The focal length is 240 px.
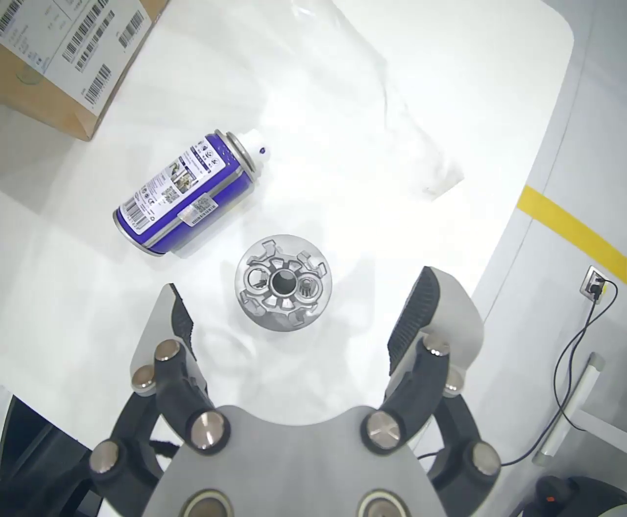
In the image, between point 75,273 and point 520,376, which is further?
point 520,376

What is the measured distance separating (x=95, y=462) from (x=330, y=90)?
25.4 cm

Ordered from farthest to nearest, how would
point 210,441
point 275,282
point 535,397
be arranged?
point 535,397 → point 275,282 → point 210,441

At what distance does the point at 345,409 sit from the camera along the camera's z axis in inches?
7.78

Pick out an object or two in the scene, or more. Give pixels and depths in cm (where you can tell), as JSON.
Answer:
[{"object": "clear plastic bag", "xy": [392, 113]}, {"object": "blue spray can", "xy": [193, 189], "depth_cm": 15.4}]

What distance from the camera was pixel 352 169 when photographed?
0.197 meters

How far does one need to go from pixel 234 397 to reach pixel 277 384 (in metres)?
0.037

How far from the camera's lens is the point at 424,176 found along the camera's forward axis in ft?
0.646

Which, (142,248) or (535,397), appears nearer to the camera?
(142,248)

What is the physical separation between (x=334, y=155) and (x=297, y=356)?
170 mm

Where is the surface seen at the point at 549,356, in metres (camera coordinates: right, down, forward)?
(0.855, 0.343, 0.786)

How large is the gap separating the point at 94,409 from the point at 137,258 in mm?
137

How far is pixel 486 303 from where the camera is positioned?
80.2 centimetres

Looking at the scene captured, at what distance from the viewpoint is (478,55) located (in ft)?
0.646

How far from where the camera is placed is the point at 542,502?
2.180 ft

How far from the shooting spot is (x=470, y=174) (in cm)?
19.7

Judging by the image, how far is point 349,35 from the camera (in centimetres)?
19.7

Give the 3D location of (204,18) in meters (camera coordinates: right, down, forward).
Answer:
(-0.093, -0.217, 0.197)
